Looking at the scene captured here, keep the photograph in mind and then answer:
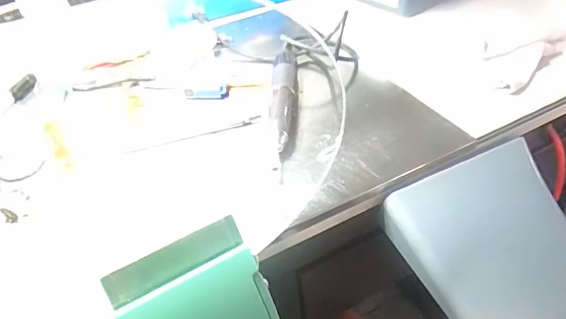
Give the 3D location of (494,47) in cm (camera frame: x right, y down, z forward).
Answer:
(23.0, -12.2, 47.6)

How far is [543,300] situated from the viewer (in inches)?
12.97

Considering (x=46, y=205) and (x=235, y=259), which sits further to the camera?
(x=46, y=205)

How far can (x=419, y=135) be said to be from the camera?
39.9 centimetres

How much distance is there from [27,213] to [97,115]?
0.437ft

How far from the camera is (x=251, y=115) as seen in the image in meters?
0.421

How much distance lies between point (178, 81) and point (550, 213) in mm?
388

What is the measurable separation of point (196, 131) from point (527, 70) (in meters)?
0.343

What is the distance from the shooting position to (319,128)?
1.340ft

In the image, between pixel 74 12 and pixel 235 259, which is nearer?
pixel 235 259

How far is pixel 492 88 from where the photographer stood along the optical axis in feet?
1.437

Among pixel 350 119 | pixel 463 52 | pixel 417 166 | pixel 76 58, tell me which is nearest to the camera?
pixel 417 166

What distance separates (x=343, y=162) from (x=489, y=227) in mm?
131

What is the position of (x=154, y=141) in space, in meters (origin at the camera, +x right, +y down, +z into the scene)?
(-0.120, -0.016, 0.409)

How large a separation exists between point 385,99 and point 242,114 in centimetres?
14.4

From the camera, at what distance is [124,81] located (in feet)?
1.641

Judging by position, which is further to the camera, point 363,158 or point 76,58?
point 76,58

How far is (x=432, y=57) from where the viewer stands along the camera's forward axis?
1.677ft

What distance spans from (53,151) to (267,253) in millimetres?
226

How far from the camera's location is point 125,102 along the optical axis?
1.530 feet

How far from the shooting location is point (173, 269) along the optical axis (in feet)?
0.747

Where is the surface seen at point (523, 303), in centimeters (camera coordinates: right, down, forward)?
(17.9, 10.8, 32.6)

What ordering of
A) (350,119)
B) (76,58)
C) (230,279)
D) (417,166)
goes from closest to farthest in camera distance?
(230,279) < (417,166) < (350,119) < (76,58)
